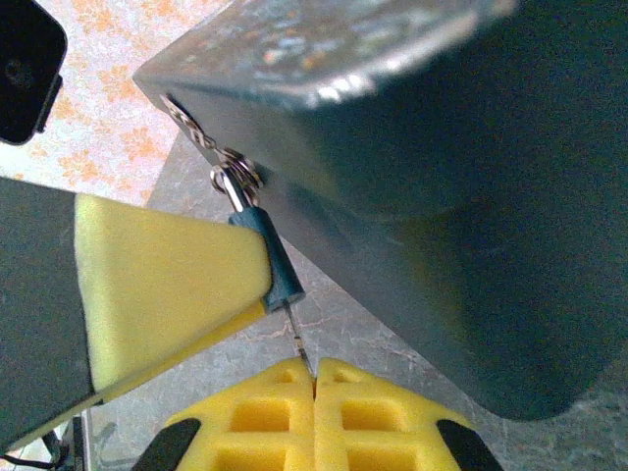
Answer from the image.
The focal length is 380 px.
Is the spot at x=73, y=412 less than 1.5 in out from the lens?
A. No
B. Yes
A
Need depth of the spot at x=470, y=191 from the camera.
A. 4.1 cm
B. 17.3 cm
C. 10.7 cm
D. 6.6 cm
A
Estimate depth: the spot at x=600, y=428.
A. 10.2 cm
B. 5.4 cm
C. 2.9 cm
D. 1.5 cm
A
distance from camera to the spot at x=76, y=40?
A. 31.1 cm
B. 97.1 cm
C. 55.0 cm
C
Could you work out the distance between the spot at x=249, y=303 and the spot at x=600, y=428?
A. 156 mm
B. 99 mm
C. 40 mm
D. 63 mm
B
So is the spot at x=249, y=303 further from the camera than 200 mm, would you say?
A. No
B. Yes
A
